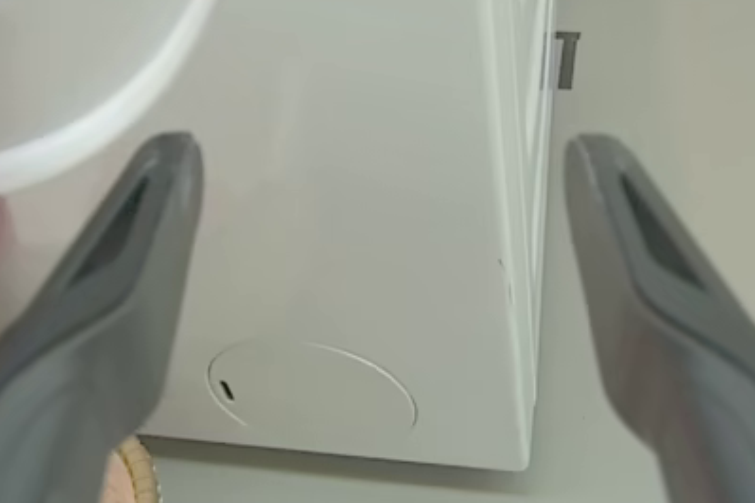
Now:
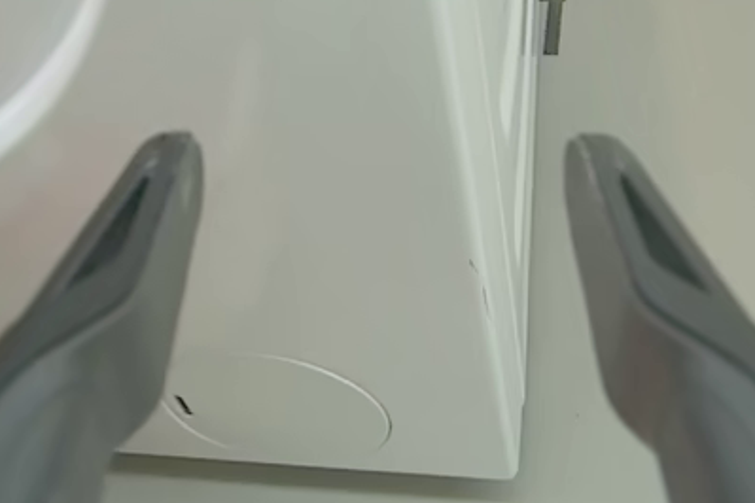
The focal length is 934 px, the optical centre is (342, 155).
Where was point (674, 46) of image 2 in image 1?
[681, 84]
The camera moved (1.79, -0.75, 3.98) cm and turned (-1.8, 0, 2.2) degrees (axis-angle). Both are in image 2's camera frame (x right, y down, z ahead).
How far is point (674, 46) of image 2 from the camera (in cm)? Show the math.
In image 1: (681, 84)
Lens distortion: small
Without the rotation = (681, 84) rotated by (1.8, 0, -2.2) degrees = (679, 41)
Shift in x = 679 - 674 = 5 px, too small to triangulate
Depth ≈ 61.4 cm
